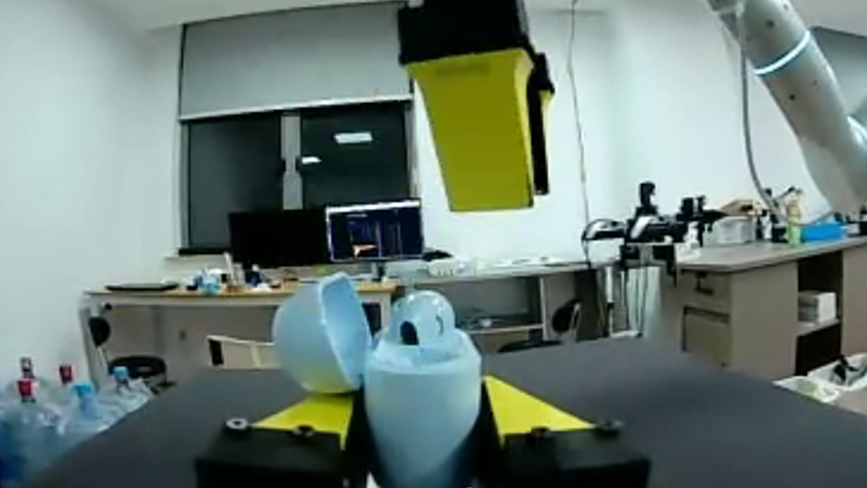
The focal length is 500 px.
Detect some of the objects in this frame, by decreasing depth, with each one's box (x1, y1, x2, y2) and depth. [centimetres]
1. computer monitor: [326, 200, 424, 262]; 273.2 cm
2. computer monitor: [229, 207, 331, 267]; 272.2 cm
3. plastic water bottle: [112, 364, 152, 414]; 146.4 cm
4. plastic water bottle: [60, 383, 117, 450]; 124.8 cm
5. plastic water bottle: [12, 378, 60, 478]; 114.3 cm

